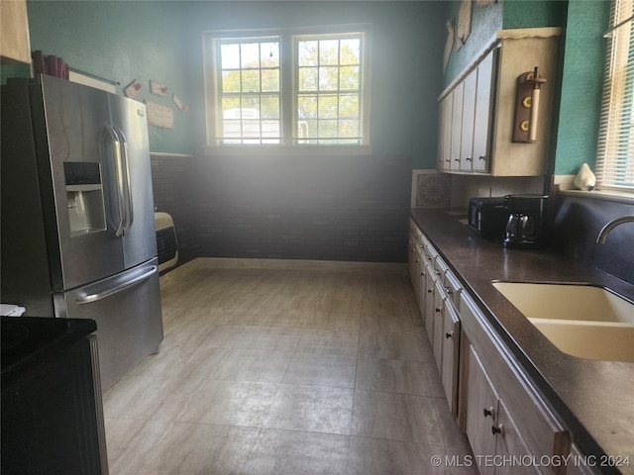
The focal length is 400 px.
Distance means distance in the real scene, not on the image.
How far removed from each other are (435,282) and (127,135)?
211cm

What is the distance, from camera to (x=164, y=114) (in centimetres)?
436

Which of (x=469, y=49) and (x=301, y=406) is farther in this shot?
(x=469, y=49)

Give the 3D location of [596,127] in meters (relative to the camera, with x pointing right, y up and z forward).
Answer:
(1.51, 0.60, 2.14)

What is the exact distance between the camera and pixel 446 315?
81.9 inches

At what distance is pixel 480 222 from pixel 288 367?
159 centimetres

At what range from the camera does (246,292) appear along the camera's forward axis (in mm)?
4207

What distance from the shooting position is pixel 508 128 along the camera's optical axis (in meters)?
2.37

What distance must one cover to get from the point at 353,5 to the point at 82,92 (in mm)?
3574

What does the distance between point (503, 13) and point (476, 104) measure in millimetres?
623

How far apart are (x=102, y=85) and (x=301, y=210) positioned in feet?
8.21

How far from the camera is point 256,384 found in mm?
2398

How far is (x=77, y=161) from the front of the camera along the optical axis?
2086 mm

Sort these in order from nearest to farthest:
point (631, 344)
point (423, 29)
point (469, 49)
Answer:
point (631, 344)
point (469, 49)
point (423, 29)

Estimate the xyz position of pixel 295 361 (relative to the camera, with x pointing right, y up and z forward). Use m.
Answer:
(-0.14, -0.84, 2.68)

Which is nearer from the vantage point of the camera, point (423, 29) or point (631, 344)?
point (631, 344)

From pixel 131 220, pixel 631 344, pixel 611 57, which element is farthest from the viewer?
pixel 131 220

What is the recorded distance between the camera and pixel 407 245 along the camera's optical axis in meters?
4.84

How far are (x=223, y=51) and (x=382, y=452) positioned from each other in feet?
15.8

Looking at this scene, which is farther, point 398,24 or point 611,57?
point 398,24

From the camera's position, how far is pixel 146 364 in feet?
8.73

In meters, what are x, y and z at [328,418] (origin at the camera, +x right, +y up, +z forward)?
(0.06, -0.94, 2.07)

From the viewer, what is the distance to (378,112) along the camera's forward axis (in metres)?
4.77
